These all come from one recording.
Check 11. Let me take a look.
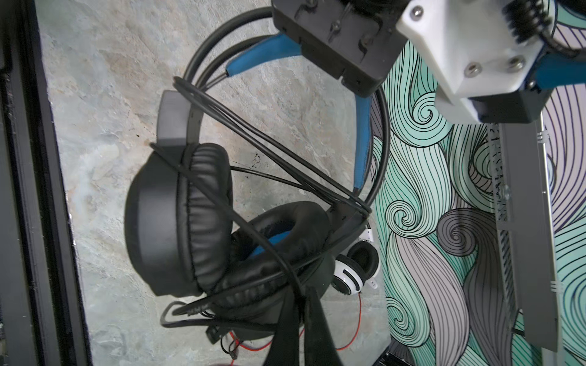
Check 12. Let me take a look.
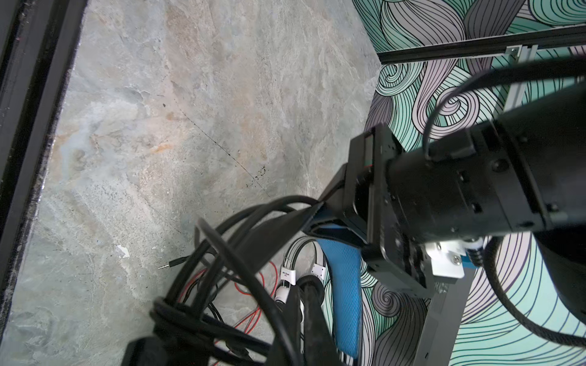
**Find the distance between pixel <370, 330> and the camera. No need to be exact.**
Around 67 cm.

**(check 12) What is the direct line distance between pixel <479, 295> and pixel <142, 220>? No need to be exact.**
I'd say 77 cm.

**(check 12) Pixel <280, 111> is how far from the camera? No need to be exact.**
Around 44 cm.

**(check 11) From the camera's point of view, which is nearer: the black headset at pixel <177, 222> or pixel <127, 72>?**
the black headset at pixel <177, 222>

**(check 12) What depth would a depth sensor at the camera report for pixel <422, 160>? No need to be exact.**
I'd say 12 cm.

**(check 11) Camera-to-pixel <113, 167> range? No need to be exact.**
Roughly 30 cm from the viewpoint.

